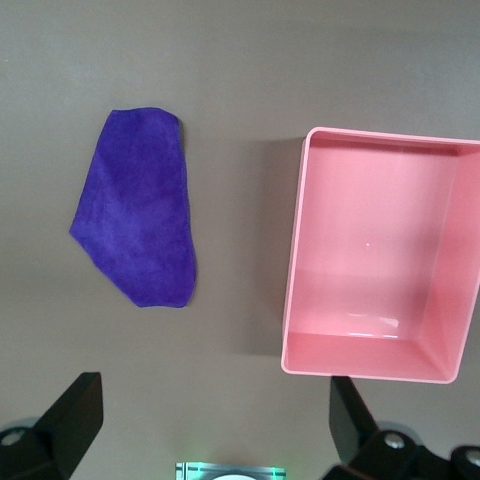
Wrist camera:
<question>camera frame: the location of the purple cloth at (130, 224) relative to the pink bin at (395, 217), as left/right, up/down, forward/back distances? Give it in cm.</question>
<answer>Left by 38.5 cm, then down by 1.0 cm, then back by 0.1 cm</answer>
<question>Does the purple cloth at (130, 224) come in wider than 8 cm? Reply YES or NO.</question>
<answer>YES</answer>
